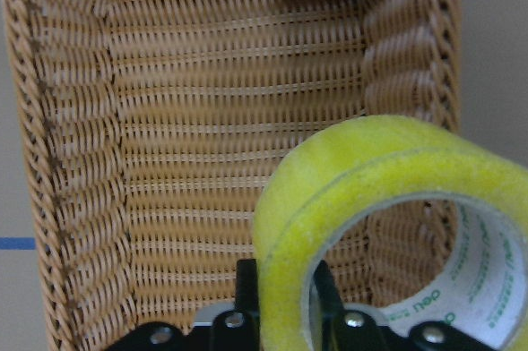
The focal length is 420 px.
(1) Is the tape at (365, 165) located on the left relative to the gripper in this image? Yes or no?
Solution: no
